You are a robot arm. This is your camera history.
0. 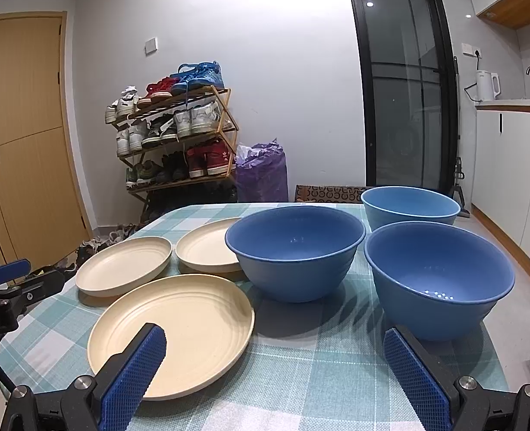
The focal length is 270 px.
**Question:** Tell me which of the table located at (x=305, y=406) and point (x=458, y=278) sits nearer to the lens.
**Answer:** The table located at (x=305, y=406).

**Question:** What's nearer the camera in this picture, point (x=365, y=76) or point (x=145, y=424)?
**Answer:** Point (x=145, y=424).

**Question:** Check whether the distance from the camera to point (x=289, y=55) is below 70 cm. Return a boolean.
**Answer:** False

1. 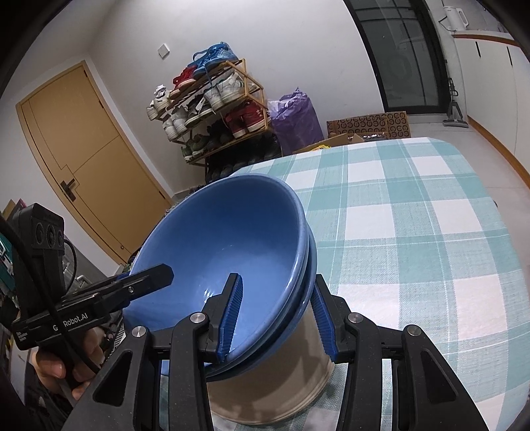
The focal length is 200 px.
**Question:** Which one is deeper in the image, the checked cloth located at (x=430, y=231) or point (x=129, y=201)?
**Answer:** Point (x=129, y=201).

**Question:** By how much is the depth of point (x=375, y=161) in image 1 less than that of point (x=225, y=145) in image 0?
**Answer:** 85.1 cm.

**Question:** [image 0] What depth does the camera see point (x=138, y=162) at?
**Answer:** 154.3 cm.

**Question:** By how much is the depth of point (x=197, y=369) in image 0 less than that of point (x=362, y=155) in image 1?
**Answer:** 21.7 cm.

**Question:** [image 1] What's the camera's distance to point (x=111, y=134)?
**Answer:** 137.1 cm.

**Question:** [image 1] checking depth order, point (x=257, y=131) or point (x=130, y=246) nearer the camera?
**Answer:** Point (x=257, y=131).

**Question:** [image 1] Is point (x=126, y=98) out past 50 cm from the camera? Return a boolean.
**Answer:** True

